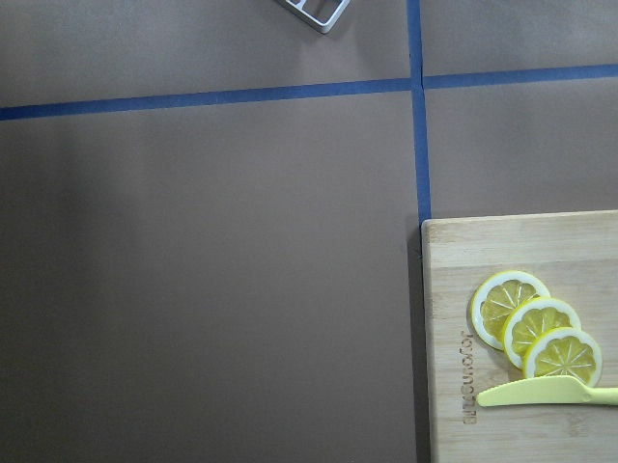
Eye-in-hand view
In the actual world, the spot at x=149, y=427 is how far from the spot at x=505, y=134?
[a] 26 in
[b] 14 in
Answer:
[b] 14 in
Give me the depth of the spot at x=489, y=111.
[a] 14 in
[b] 27 in
[c] 53 in
[d] 104 in
Answer:
[a] 14 in
Measure how far the spot at x=115, y=446 and the spot at x=536, y=190 are from each other.
[a] 8 in
[b] 11 in
[c] 21 in
[d] 15 in
Answer:
[d] 15 in
camera to the spot at x=149, y=427 distance pls
[a] 7 in
[b] 14 in
Answer:
[b] 14 in
